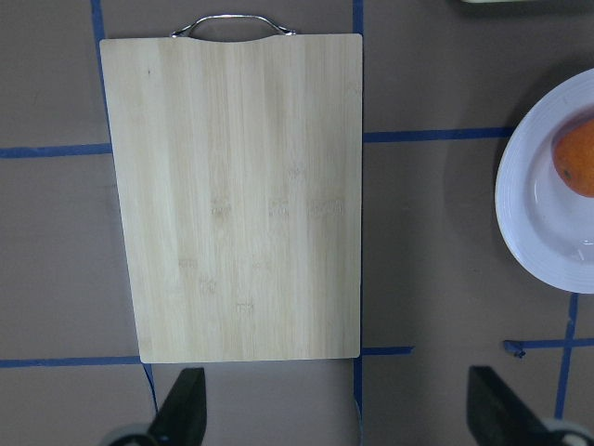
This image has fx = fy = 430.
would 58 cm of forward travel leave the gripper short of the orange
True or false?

False.

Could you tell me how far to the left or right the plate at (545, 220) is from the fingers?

Right 23.3 cm.

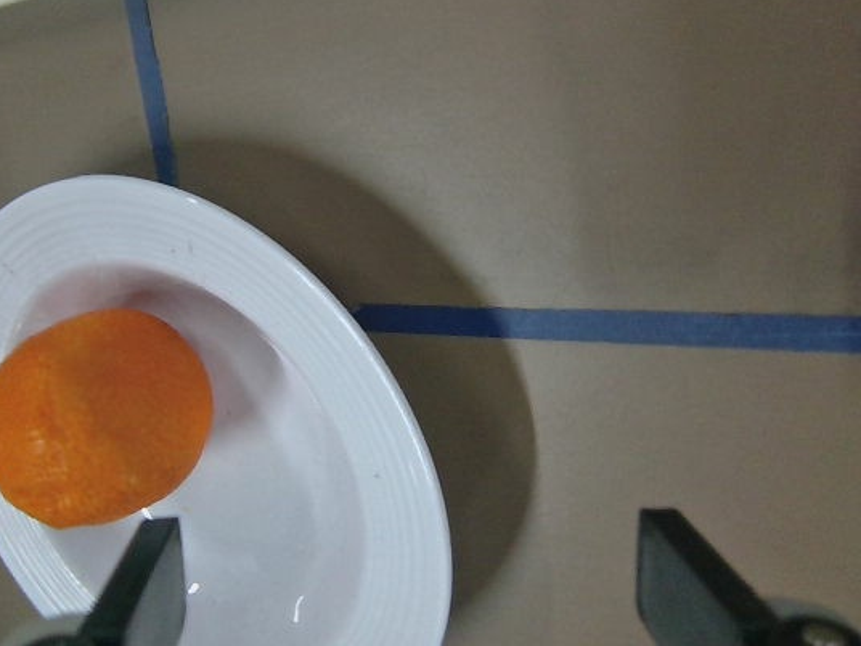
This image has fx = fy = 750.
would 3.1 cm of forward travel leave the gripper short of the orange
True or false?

True.

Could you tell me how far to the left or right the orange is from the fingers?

Left 9.0 cm.

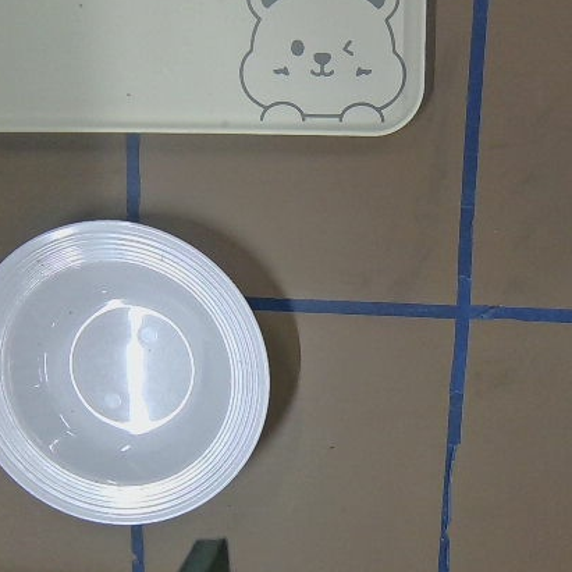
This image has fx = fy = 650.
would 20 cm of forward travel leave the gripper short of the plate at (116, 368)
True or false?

True.

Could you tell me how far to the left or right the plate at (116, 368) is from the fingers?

Left 20.8 cm.

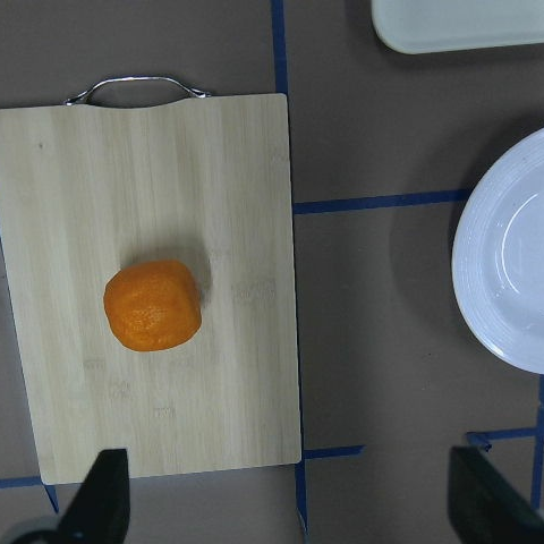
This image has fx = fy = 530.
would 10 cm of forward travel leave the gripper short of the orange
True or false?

True.

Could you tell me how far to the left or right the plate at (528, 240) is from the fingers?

Right 23.7 cm.

